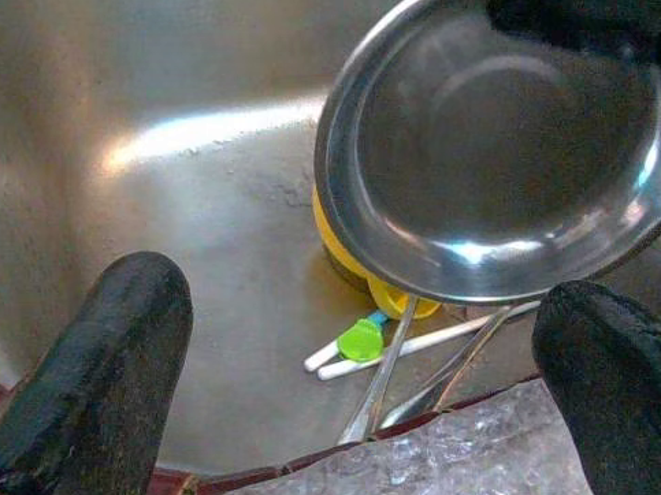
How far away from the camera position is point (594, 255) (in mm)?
246

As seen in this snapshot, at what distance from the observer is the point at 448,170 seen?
240 millimetres

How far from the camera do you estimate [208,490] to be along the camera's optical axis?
0.10 metres

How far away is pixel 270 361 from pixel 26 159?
15.4 centimetres

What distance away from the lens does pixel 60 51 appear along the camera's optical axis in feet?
0.98

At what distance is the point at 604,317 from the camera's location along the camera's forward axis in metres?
0.09

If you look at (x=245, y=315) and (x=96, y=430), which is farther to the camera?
(x=245, y=315)

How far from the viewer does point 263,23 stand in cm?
36.7

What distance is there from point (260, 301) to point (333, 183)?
11.9 centimetres

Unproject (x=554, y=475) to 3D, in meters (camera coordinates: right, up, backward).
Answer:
(0.042, -0.043, -0.102)

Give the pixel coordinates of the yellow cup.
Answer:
(342,255)

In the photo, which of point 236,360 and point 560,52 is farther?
point 236,360

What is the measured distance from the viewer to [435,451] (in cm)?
10.1

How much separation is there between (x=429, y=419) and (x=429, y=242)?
0.530 ft

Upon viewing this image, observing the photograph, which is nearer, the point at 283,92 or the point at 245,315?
the point at 245,315

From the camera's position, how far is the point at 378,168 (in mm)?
238

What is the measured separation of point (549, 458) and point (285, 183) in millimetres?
302

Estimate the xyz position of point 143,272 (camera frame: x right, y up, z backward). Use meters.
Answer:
(-0.031, -0.004, -0.091)
